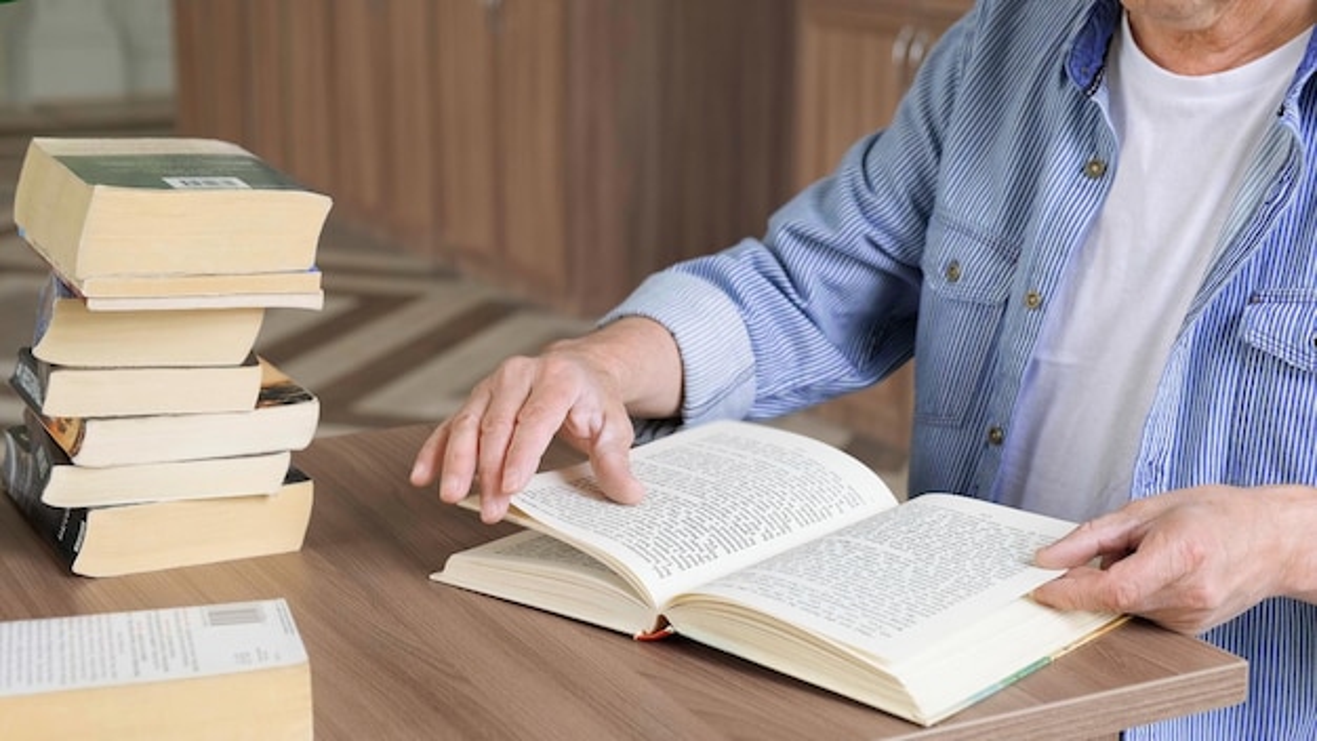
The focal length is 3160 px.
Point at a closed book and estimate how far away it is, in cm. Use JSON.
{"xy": [163, 209], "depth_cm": 127.7}
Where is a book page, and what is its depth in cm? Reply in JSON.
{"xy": [901, 575], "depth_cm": 125.7}
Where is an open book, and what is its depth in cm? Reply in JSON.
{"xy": [792, 567], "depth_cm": 126.0}
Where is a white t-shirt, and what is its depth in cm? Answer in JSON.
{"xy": [1137, 274], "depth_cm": 145.7}
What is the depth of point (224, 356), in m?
1.33
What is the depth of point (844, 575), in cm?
125.2
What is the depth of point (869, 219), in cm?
157.5
